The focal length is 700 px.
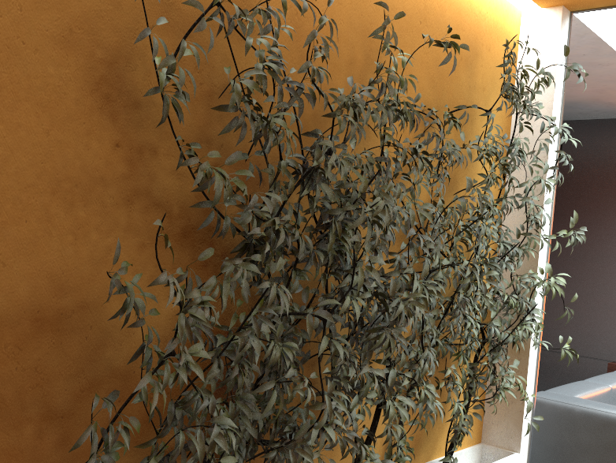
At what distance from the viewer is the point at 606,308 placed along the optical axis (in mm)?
6777

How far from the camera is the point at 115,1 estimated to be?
2.14m

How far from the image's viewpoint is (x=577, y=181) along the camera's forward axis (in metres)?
7.06

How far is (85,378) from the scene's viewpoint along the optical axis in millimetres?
2124

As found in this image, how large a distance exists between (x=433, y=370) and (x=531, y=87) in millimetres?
2016

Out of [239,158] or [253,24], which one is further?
[253,24]

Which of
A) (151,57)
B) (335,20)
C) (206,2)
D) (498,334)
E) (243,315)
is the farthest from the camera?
(498,334)

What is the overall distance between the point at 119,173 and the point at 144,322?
0.54 m

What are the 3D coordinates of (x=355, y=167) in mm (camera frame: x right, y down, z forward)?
(176, -234, 2577)

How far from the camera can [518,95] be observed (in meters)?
3.29

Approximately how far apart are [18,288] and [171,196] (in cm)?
58

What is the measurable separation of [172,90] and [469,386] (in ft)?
7.20

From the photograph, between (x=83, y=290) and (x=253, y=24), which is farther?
(x=253, y=24)

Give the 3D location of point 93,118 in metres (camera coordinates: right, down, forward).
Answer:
(-0.63, -0.33, 2.10)

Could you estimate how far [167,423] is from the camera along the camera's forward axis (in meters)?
1.96

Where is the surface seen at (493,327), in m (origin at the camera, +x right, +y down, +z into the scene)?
(0.95, 0.49, 3.54)

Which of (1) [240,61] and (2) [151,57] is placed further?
(1) [240,61]

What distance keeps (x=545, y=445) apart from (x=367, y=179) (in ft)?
8.64

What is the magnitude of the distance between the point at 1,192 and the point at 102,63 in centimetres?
49

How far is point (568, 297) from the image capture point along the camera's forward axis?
23.1 ft

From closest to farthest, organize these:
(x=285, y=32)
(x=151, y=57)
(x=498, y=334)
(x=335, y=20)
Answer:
(x=151, y=57)
(x=285, y=32)
(x=335, y=20)
(x=498, y=334)

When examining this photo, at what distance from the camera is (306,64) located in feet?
7.21

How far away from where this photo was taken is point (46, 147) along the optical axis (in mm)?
1996
